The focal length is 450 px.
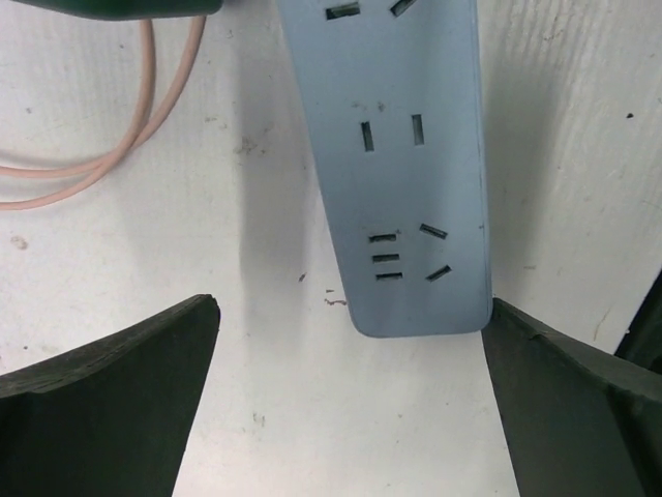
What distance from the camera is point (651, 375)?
0.262ft

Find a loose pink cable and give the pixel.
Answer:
(50, 173)

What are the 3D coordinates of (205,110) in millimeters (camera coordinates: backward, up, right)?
(-146, 44, -40)

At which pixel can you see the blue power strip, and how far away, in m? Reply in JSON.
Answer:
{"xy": [398, 155], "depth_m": 0.113}

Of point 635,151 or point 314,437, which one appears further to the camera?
point 314,437

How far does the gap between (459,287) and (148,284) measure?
12.6 cm

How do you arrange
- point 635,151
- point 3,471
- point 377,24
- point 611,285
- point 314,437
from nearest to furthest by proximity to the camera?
1. point 3,471
2. point 377,24
3. point 635,151
4. point 611,285
5. point 314,437

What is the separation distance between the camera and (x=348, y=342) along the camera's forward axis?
18.2cm

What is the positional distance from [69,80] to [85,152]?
0.024 metres

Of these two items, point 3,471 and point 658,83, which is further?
point 658,83

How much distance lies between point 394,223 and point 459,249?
2.0cm

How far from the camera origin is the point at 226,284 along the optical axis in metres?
0.179

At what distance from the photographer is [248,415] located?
0.216m

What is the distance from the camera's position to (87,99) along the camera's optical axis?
153 mm

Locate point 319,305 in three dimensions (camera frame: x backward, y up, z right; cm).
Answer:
(-17.6, -2.2, -0.4)

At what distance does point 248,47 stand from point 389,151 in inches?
2.22

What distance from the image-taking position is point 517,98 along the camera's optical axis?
12.6 cm

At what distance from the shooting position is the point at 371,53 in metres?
0.103

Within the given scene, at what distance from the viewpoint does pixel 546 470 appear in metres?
0.092
